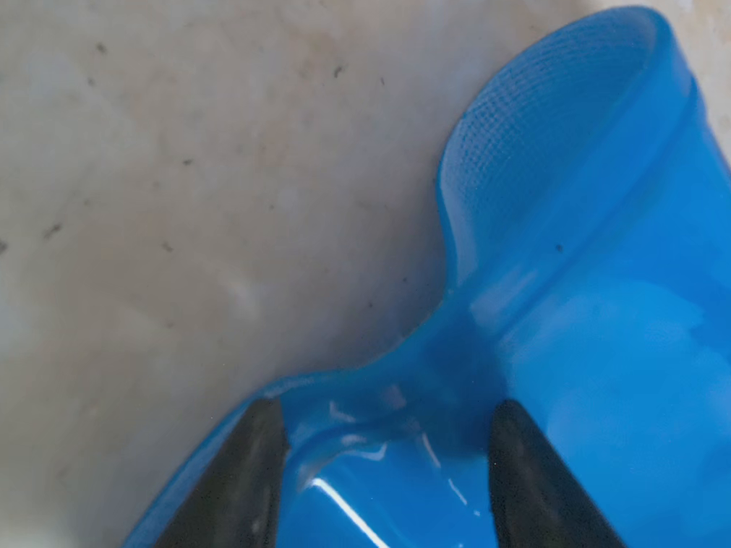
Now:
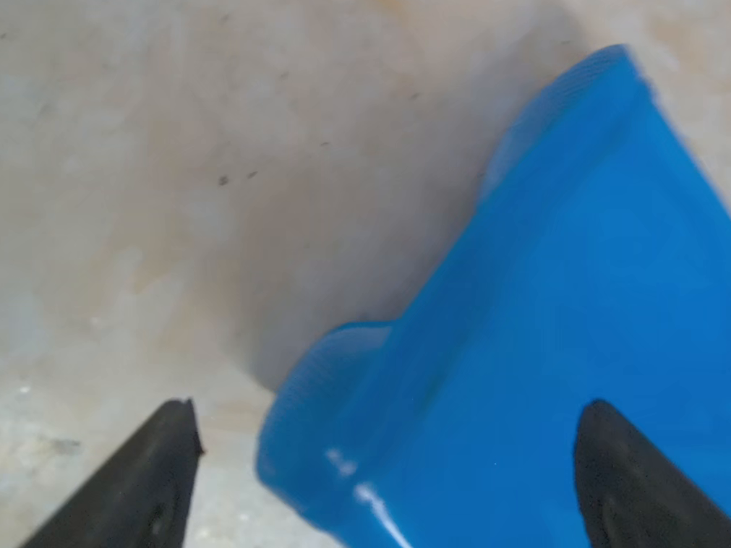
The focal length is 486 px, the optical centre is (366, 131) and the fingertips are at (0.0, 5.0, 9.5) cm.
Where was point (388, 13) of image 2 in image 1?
out of view
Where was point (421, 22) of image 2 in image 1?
out of view
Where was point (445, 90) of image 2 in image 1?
[386, 57]
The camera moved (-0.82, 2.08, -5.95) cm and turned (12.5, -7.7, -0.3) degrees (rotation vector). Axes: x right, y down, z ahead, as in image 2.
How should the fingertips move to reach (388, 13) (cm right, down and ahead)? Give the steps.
Same point in image 1: out of view, so can't triangulate
Estimated depth: about 15.6 cm
Right of the camera: about 0.7 cm
Down from the camera: about -3.6 cm
From the fingertips = (right, down, depth) - fingertips = (0.7, -3.6, 15.6) - (0.0, 5.0, 9.5) = (0.7, -8.6, 6.1) cm
Between the fingers? no
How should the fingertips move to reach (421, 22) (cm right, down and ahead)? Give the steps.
Same point in image 1: out of view, so can't triangulate
Estimated depth: about 16.0 cm
Right of the camera: about 1.8 cm
Down from the camera: about -3.4 cm
From the fingertips = (right, down, depth) - fingertips = (1.8, -3.4, 16.0) - (0.0, 5.0, 9.5) = (1.8, -8.4, 6.5) cm
Between the fingers? no
